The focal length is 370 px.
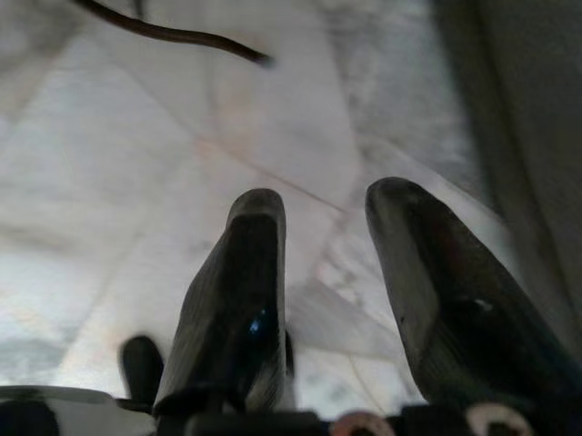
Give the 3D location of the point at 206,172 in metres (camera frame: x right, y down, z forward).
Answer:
(-0.154, -0.082, 0.684)

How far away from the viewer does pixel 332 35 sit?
31.44 inches

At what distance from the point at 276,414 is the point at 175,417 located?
0.035m

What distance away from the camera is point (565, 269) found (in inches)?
18.54

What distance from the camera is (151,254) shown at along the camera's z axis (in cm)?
65.9

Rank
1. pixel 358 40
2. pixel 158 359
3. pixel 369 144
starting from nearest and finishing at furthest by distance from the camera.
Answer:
pixel 158 359, pixel 369 144, pixel 358 40

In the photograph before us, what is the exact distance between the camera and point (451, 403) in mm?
114

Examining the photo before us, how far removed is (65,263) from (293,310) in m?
0.419

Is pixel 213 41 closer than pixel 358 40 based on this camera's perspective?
Yes

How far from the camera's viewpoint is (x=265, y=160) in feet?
2.267

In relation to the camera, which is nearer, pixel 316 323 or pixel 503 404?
pixel 503 404

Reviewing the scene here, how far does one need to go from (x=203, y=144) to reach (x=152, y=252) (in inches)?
8.65

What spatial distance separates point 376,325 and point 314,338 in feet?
0.367

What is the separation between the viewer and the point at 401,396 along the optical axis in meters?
0.630

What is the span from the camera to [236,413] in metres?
0.090

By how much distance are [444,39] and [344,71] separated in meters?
0.247

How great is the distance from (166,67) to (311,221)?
1.441 ft

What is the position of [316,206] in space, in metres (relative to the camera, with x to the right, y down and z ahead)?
(0.049, -0.017, 0.678)

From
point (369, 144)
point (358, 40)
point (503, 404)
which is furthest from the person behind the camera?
point (358, 40)

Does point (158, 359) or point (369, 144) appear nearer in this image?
point (158, 359)

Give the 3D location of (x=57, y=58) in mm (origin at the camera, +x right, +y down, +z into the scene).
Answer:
(-519, -354, 815)

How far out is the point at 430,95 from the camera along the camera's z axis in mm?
766

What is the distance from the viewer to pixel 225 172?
2.245 ft
